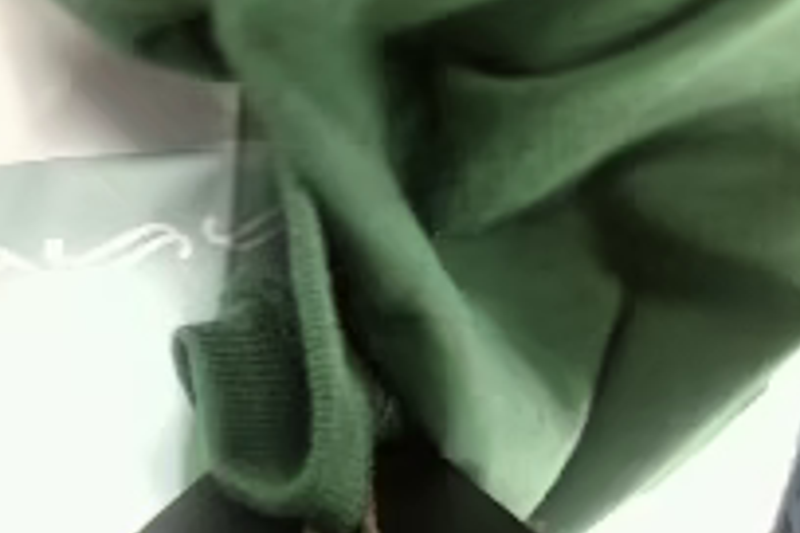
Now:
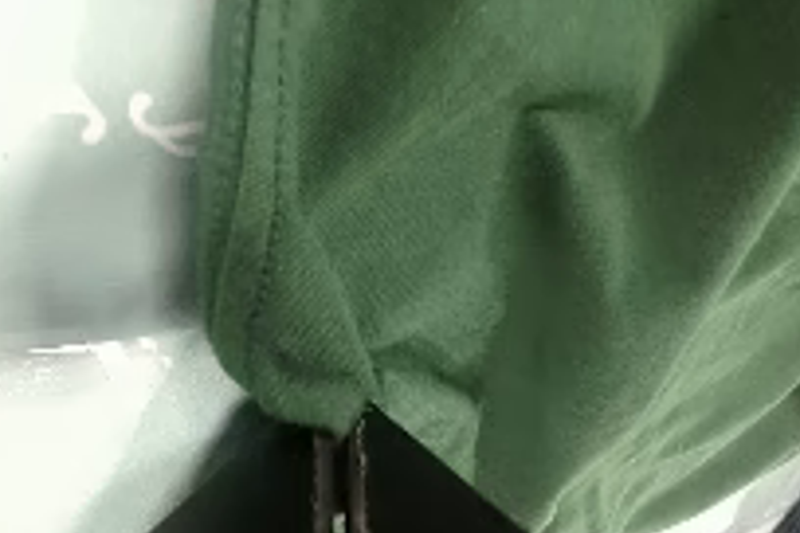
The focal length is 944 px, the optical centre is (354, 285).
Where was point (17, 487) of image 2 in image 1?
out of view
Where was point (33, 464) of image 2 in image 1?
out of view
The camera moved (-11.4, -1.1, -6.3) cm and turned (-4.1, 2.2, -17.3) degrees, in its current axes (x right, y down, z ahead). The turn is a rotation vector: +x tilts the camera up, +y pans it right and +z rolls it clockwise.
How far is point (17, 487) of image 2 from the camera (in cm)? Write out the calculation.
In image 1: out of view, so can't triangulate
Estimated depth ≈ 16.1 cm
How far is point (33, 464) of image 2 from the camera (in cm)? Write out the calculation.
In image 1: out of view, so can't triangulate
Estimated depth ≈ 16.0 cm
